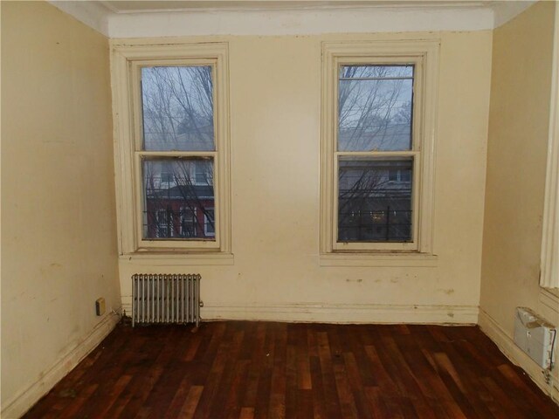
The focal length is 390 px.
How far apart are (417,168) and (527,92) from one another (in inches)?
36.6

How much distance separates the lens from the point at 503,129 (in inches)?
111

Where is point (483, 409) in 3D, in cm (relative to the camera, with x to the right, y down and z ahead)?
(114, 112, 216)

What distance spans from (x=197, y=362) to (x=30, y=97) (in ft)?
6.40

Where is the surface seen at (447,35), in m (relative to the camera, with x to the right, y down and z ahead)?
(1.32, -1.37, 3.04)

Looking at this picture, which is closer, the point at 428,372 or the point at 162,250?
the point at 428,372

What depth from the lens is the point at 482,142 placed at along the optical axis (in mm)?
3090

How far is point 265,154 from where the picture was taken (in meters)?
3.20

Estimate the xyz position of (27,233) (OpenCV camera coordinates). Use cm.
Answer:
(-140, 13, 215)

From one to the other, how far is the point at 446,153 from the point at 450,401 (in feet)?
6.04

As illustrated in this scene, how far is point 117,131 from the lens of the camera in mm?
3225

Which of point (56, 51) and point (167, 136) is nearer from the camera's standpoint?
point (56, 51)

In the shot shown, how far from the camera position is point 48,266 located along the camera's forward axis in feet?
7.69

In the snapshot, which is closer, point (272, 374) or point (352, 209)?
point (272, 374)

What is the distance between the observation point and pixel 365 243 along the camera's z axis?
332 cm

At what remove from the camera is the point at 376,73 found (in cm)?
320

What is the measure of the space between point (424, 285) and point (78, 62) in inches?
124

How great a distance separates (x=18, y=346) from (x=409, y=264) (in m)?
2.75

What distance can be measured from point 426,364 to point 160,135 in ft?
8.98

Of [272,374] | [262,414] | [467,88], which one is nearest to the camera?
[262,414]

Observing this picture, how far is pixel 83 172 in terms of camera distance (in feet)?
8.99

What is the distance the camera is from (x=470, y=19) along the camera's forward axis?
3014mm

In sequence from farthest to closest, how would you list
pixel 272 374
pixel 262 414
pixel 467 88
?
1. pixel 467 88
2. pixel 272 374
3. pixel 262 414
